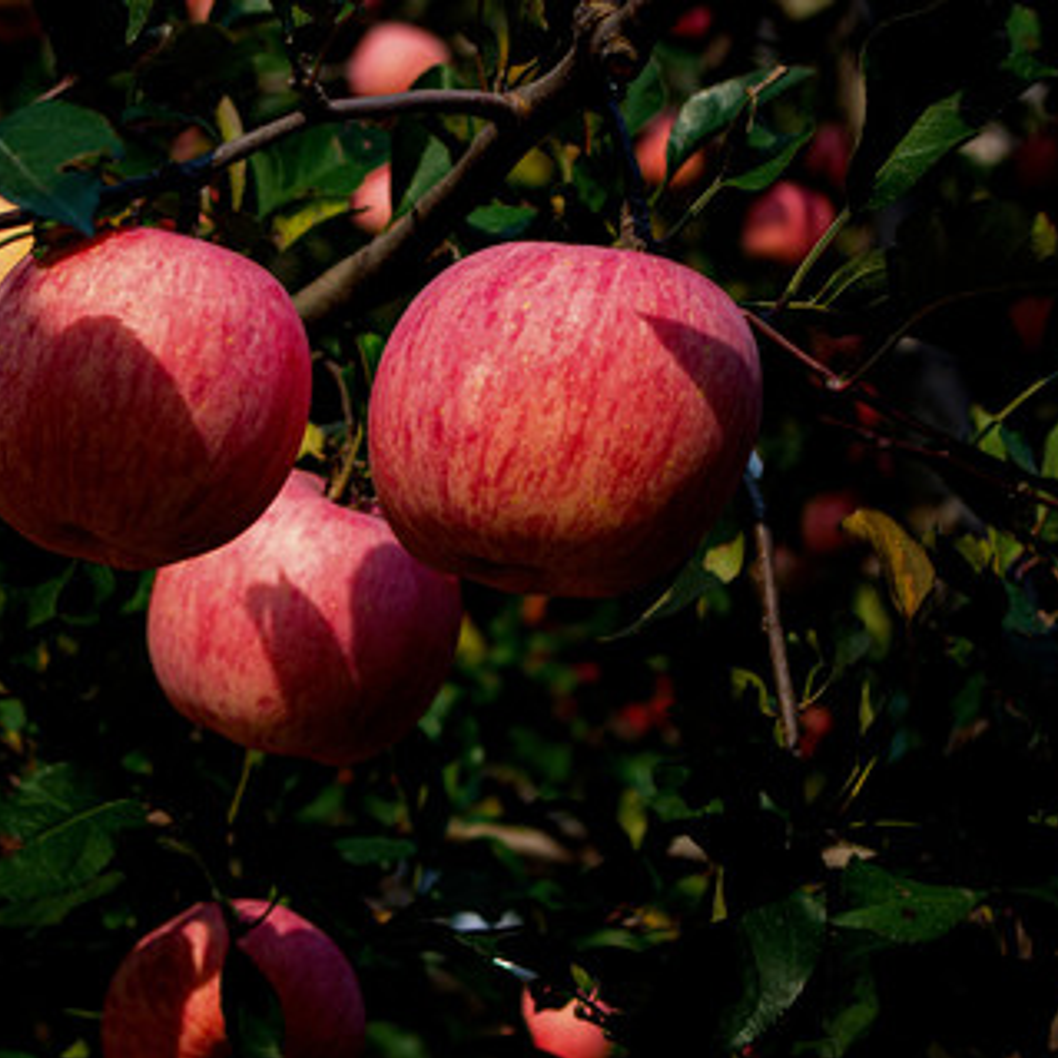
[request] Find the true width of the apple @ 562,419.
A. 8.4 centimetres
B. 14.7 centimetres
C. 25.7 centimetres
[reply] A.
